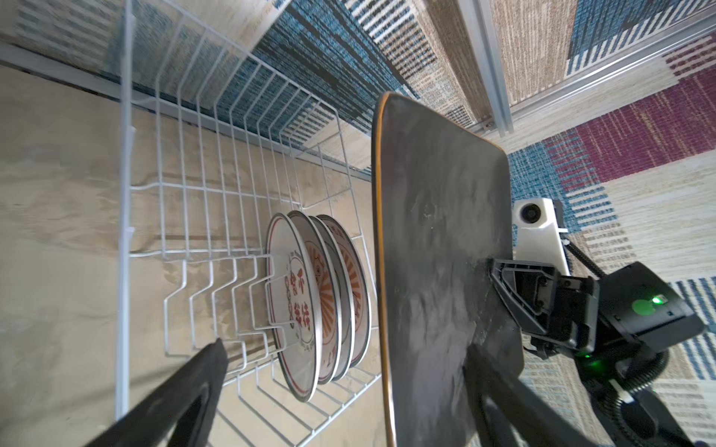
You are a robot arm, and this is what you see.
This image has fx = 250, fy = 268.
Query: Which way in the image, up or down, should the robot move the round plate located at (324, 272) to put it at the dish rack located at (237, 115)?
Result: Up
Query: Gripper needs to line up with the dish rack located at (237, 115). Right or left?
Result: Left
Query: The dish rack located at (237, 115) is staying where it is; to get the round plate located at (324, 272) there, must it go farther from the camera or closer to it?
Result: Farther
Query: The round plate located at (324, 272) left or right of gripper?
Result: Left
